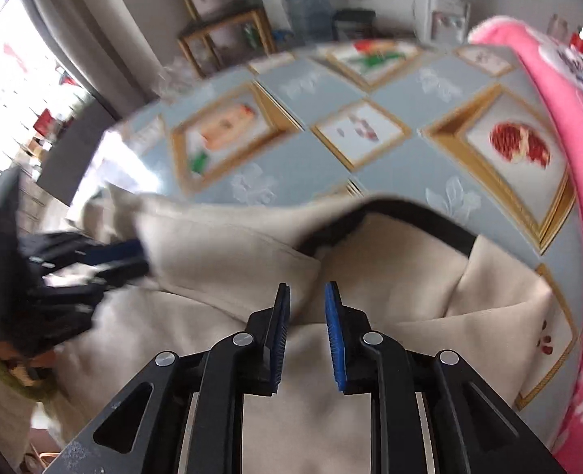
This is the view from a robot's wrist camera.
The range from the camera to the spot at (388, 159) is 7.2 inches.
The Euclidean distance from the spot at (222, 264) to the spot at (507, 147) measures 9.7 inches.
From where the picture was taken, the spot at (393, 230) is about 5.9 inches away.
